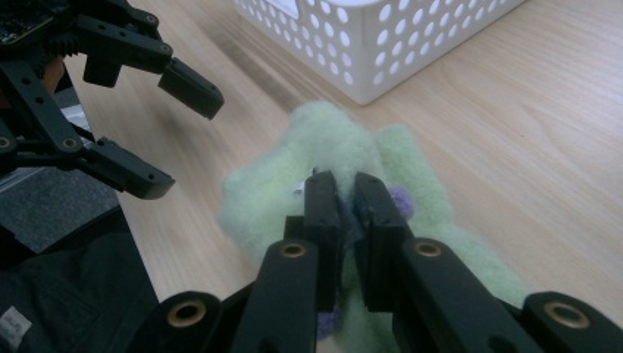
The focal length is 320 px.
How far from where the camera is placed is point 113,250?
0.313m

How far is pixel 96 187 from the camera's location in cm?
102.7

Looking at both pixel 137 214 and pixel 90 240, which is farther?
pixel 90 240

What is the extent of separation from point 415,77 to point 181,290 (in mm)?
218

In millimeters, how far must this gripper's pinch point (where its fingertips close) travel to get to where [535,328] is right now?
68

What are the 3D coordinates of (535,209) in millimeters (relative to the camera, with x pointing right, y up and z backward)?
(126, -19, -177)

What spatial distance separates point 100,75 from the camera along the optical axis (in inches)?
7.94

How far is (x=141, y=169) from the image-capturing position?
157 millimetres

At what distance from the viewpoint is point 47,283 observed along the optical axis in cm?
29.8

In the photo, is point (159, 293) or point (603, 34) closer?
point (159, 293)

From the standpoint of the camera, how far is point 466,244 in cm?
14.2

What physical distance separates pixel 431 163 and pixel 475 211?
0.039 m

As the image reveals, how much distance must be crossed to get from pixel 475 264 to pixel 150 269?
0.172 m

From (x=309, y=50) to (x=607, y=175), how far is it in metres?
0.207

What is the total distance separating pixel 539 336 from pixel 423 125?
18.2 centimetres

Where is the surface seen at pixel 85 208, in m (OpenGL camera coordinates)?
(-0.701, -0.099, -0.989)

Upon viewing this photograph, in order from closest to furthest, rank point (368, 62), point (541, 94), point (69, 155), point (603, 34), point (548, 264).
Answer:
1. point (69, 155)
2. point (548, 264)
3. point (368, 62)
4. point (541, 94)
5. point (603, 34)

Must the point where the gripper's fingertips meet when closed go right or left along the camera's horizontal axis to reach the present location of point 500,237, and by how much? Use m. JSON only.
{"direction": "right", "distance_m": 0.094}

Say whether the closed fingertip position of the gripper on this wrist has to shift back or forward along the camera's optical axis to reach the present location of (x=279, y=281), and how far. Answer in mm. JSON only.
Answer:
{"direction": "back", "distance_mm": 52}

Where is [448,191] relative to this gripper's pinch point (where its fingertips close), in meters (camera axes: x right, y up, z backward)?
(0.073, -0.003, -0.078)

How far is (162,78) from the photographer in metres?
0.202

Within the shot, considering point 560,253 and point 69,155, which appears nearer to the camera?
point 69,155

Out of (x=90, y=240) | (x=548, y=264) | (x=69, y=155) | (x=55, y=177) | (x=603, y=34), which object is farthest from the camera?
(x=55, y=177)

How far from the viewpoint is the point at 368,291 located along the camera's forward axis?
7.6 centimetres

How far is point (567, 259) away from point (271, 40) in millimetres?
273

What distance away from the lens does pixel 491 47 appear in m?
0.253

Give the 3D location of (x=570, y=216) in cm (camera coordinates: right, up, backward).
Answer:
(14.2, -2.2, -17.3)
